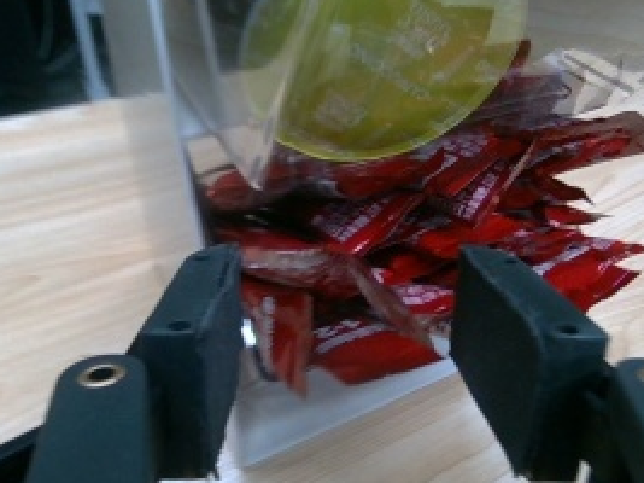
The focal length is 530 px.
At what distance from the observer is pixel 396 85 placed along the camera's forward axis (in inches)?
4.15

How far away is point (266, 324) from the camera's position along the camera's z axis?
0.14 metres

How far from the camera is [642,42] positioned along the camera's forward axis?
12.6cm

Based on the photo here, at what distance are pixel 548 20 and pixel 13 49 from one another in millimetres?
1580

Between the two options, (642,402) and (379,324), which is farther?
(379,324)

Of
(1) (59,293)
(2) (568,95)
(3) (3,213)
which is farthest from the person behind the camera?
(3) (3,213)

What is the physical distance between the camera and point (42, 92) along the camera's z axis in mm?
1437

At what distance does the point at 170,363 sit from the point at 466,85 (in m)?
0.08

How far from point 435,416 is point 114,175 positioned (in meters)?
0.24

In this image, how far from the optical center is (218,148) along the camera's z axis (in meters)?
0.13

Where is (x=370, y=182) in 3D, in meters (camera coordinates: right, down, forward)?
(0.011, -0.014, 0.124)

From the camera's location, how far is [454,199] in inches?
5.48

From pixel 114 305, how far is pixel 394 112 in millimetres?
192

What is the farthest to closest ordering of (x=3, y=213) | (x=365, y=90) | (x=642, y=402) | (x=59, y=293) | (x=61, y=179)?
(x=61, y=179)
(x=3, y=213)
(x=59, y=293)
(x=365, y=90)
(x=642, y=402)

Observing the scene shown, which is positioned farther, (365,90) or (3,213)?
(3,213)

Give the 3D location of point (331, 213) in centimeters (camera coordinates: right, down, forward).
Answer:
(0.2, -0.7, 14.0)

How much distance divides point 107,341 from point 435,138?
0.18m

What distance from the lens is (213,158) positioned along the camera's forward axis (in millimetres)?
134

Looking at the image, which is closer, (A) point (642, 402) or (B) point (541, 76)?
(A) point (642, 402)

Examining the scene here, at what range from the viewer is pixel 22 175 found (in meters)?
0.32

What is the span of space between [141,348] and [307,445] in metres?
0.15

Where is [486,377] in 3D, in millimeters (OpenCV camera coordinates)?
(28, 23, 89)

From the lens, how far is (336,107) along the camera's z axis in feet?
0.35
